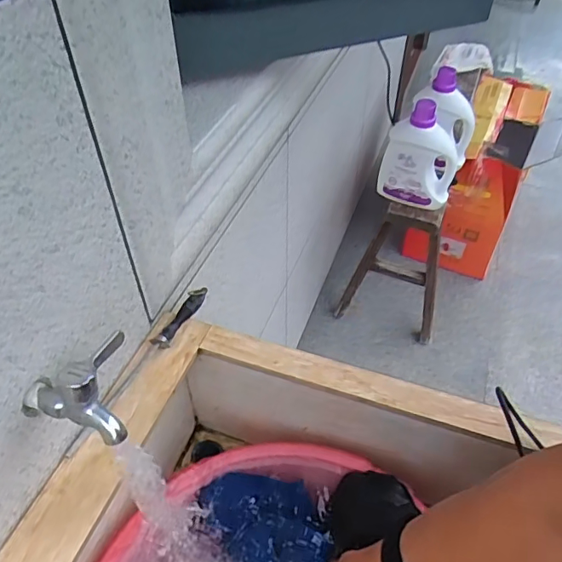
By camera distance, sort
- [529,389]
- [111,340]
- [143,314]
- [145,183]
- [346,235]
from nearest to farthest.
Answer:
[111,340] < [145,183] < [143,314] < [529,389] < [346,235]

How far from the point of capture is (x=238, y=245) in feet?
2.841

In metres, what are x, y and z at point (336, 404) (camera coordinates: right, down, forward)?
(0.066, 0.145, 0.591)

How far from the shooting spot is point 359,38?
0.777 meters

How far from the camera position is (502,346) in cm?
160.5

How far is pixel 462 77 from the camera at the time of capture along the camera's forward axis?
1.883 metres

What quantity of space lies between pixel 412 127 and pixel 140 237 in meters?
0.878

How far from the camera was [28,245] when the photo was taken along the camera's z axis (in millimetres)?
398

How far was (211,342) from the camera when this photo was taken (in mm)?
612

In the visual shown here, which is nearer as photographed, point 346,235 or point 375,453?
point 375,453

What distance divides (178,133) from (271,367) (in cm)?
28.8

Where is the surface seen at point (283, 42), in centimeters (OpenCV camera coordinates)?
(0.3, -37.6, 79.1)

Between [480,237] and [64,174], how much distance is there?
159.7cm

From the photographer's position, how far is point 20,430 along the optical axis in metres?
0.445

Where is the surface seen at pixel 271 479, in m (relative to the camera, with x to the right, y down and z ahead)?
(-0.011, 0.225, 0.569)

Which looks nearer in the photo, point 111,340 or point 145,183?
point 111,340

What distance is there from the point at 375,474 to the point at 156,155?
424 millimetres

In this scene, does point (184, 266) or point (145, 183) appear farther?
point (184, 266)

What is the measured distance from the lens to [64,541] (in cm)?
45.9

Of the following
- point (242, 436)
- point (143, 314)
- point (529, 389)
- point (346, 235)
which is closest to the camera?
point (143, 314)

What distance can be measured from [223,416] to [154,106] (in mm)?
428

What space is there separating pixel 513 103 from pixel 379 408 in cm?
174.2

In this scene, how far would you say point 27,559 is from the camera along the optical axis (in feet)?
1.459
